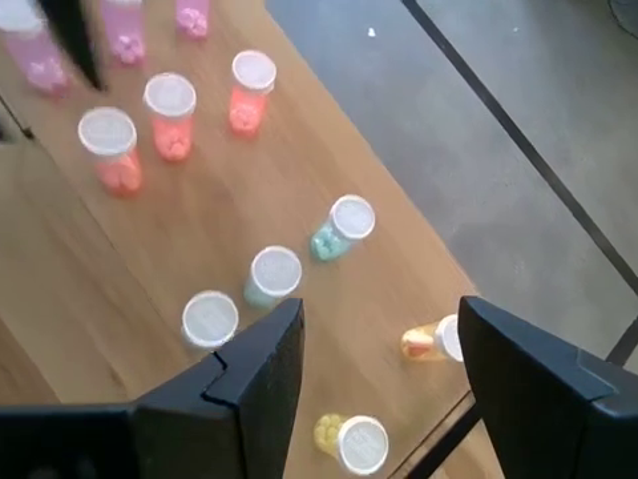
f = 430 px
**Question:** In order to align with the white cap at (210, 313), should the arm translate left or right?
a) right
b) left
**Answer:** b

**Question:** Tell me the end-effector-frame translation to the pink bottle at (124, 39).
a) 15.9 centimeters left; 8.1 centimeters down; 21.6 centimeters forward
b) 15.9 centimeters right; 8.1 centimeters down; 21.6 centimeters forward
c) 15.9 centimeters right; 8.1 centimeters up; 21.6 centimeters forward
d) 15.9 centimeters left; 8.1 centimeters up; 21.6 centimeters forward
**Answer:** d

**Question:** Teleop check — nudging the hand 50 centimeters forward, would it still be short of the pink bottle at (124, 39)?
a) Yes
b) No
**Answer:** b

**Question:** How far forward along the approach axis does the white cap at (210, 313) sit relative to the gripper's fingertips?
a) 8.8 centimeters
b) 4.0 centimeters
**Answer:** a

